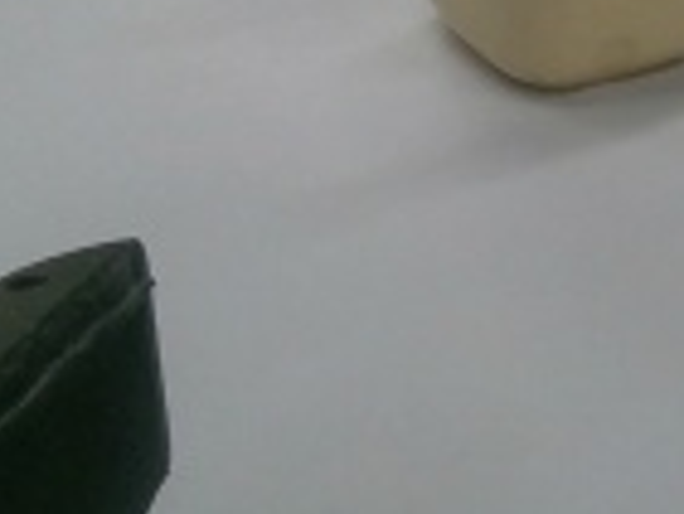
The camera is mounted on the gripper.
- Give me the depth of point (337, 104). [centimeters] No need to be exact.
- Depth: 33 centimeters.
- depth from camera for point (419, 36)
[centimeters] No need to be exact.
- The camera is 36 centimeters from point (419, 36).
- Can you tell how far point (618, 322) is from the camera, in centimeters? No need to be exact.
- Its depth is about 24 centimeters.
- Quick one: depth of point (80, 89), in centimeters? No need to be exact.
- It's roughly 34 centimeters from the lens.
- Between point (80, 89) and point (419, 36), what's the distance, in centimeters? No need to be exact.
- Around 11 centimeters, point to point.
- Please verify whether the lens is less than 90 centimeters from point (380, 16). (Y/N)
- Y
